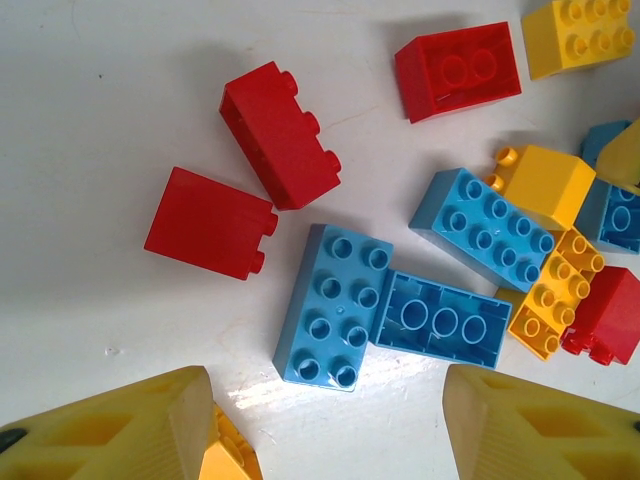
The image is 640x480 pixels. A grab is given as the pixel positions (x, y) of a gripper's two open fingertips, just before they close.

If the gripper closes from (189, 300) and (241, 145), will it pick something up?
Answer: No

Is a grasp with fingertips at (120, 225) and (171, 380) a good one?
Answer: No

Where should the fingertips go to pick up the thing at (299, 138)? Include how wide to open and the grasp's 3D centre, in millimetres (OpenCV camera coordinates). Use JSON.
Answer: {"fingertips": [[197, 286], [310, 97]], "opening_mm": 87, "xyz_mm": [-26, -20, 155]}

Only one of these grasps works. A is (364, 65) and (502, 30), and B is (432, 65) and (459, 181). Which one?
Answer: A

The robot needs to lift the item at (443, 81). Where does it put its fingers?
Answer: [[433, 20], [459, 138]]

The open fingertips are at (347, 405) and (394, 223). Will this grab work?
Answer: Yes

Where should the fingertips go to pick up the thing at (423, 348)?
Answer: [[379, 364], [411, 248]]

